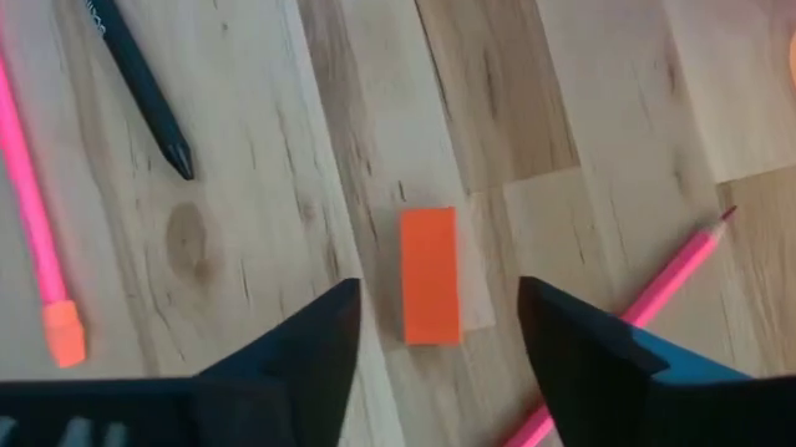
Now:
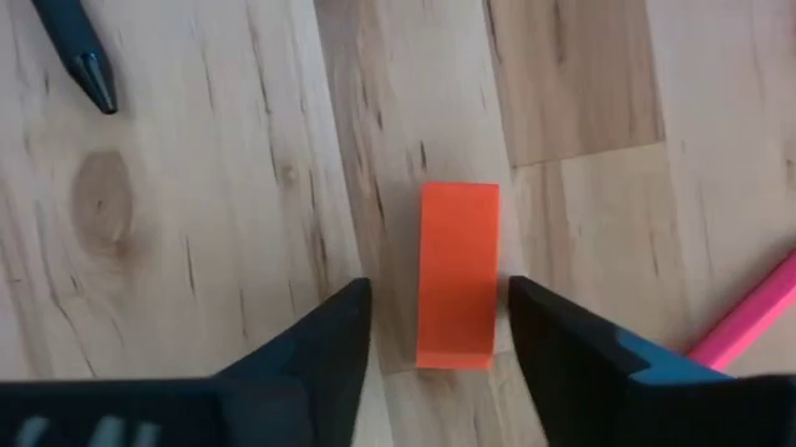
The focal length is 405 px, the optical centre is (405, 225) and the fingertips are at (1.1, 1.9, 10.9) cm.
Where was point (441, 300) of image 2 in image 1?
[419, 293]
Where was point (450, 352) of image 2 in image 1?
[430, 333]
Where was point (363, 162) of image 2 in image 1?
[359, 199]
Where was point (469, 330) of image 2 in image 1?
[442, 315]
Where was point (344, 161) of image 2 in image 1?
[346, 199]
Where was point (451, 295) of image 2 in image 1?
[424, 286]
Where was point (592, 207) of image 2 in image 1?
[528, 217]
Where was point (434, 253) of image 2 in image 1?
[412, 260]
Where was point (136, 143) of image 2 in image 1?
[205, 197]
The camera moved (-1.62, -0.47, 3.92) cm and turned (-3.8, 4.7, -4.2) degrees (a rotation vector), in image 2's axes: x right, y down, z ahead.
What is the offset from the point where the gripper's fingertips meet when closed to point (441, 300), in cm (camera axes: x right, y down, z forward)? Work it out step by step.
Same point in image 1: (419, 293)
Lens distortion: small
With the camera's turn undone = (419, 293) rotated by (3.8, -4.7, 4.2) degrees = (382, 265)
Shift in x = 382 - 441 = -59 px
Pixels from centre = 382 - 405 = -23 px
Depth = (focal length · move right - pixels from centre · move ahead) / shift = (405 · (-1.62) - (-23) · 3.92) / (-59) = (-656.1 - (-90.16)) / (-59) = -565.94 / (-59) = 9.6 cm
Right of the camera = (x - centre x) · depth / focal length = (441 - 405) · 9.6 / 405 = 0.9 cm
Down from the camera = (y - centre y) · depth / focal length = (300 - 225) · 9.6 / 405 = 1.8 cm
Offset = (right, down, depth) - fingertips = (0.9, 1.8, 9.6) - (1.1, 1.9, 10.9) = (-0.2, -0.1, -1.3) cm
Would closing now pinch that exact spot? yes
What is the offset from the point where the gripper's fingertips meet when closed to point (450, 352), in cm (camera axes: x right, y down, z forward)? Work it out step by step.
Same point in image 1: (430, 333)
Lens distortion: small
With the camera's turn undone = (430, 333) rotated by (3.8, -4.7, 4.2) degrees = (390, 305)
Shift in x = 390 - 450 = -60 px
Pixels from centre = 390 - 405 = -15 px
Depth = (focal length · move right - pixels from centre · move ahead) / shift = (405 · (-1.62) - (-15) · 3.92) / (-60) = (-656.1 - (-58.8)) / (-60) = -597.3 / (-60) = 10.0 cm
Right of the camera = (x - centre x) · depth / focal length = (450 - 405) · 10.0 / 405 = 1.1 cm
Down from the camera = (y - centre y) · depth / focal length = (352 - 225) · 10.0 / 405 = 3.1 cm
Offset = (right, down, depth) - fingertips = (1.1, 3.1, 10.0) - (1.1, 1.9, 10.9) = (0.0, 1.2, -0.9) cm
Would closing now pinch that exact spot? yes
